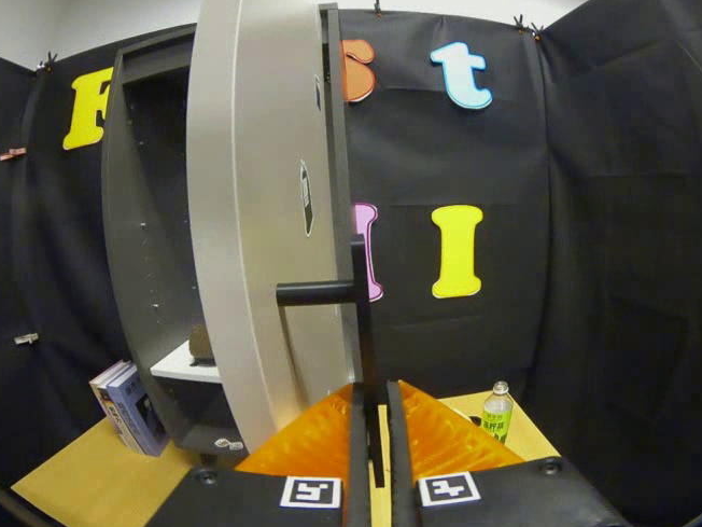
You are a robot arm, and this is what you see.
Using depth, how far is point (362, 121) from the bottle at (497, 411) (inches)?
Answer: 36.1 inches
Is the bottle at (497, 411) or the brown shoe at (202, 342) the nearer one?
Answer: the brown shoe
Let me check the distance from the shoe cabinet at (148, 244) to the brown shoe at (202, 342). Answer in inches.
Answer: 8.4 inches
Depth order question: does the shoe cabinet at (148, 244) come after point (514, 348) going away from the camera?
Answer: no
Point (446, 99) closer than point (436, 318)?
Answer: yes
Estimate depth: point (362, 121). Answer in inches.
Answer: 36.8 inches
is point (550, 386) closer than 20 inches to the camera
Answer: no
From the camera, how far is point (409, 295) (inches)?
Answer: 41.8 inches
